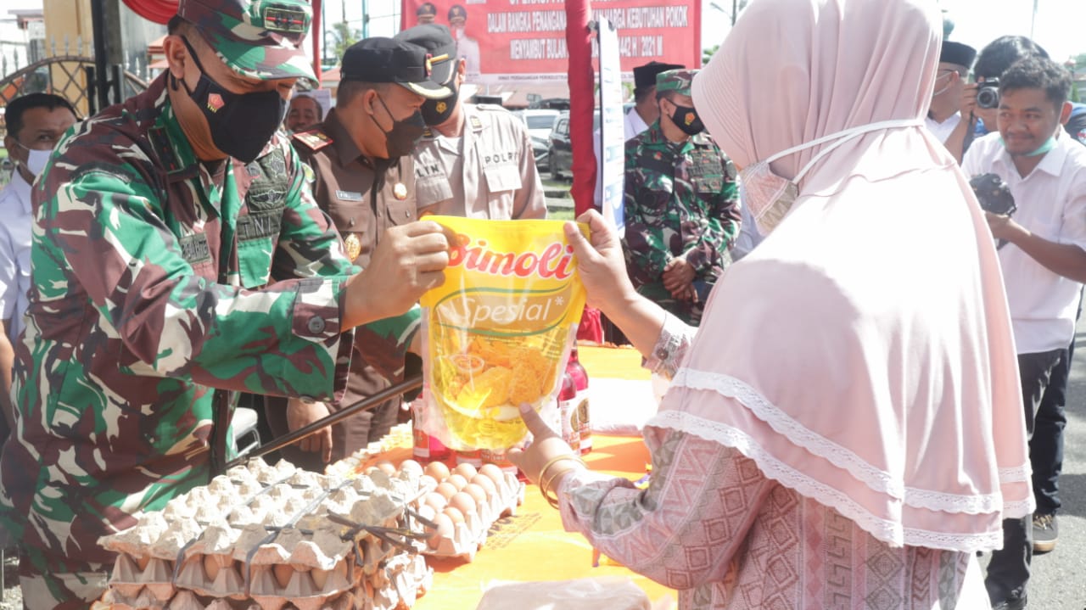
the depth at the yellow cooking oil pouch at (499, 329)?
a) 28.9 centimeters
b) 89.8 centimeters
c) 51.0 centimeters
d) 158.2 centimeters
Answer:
d) 158.2 centimeters
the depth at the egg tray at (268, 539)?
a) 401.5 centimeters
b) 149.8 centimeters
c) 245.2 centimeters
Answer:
b) 149.8 centimeters
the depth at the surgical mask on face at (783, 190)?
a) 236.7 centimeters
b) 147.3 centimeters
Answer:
b) 147.3 centimeters
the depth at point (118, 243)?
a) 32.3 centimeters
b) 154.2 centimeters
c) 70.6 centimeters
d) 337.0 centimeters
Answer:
b) 154.2 centimeters
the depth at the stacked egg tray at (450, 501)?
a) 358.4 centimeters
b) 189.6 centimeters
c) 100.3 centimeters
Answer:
b) 189.6 centimeters
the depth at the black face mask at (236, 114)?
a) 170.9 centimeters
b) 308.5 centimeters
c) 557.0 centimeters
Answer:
a) 170.9 centimeters
